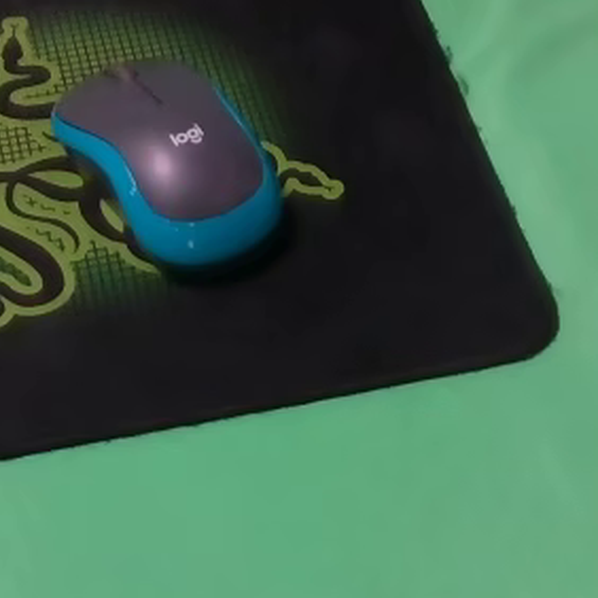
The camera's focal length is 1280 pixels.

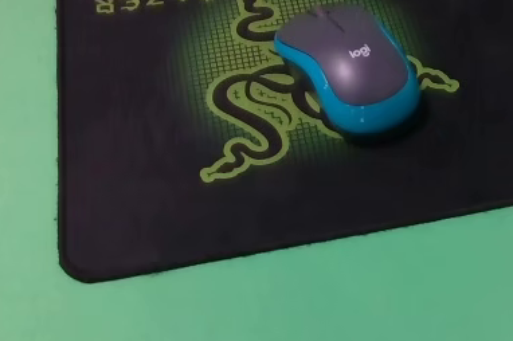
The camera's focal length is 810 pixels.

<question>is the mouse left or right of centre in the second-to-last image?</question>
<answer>Left</answer>
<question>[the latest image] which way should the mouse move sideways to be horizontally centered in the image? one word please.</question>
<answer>Left</answer>
